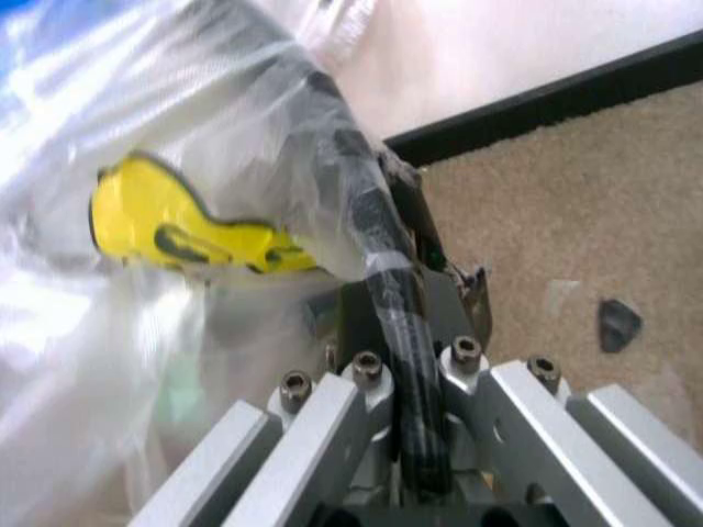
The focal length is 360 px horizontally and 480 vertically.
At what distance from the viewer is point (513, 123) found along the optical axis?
1.484 feet

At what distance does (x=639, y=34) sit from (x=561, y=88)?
0.079 meters

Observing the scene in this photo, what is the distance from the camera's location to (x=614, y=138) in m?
0.419

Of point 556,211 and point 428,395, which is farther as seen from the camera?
point 556,211

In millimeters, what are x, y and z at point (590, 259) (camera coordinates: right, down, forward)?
(263, -6, 381)

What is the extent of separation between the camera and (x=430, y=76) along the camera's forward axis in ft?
1.354

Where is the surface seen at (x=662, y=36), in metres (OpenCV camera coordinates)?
(0.345, -0.188, 0.385)

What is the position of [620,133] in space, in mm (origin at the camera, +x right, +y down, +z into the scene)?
(326, -119, 420)

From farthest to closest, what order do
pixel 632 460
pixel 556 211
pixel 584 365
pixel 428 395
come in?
1. pixel 556 211
2. pixel 584 365
3. pixel 428 395
4. pixel 632 460

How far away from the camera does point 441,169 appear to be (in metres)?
0.490

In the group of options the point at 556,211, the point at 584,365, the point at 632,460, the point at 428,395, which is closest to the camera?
the point at 632,460

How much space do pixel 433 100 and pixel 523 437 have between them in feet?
1.355

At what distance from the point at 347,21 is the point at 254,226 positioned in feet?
0.889

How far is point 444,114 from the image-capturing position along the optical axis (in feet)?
1.473

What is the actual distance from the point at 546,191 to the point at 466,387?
0.411 meters

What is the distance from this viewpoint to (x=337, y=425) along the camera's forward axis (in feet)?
0.230

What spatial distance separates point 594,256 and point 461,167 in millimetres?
176

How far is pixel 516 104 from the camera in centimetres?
43.6

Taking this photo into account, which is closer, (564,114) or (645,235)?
(645,235)

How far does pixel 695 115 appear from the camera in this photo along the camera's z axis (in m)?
0.396

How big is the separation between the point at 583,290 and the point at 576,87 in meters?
0.187

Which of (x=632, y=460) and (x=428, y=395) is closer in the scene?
(x=632, y=460)

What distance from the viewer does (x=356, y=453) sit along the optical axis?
0.081 meters
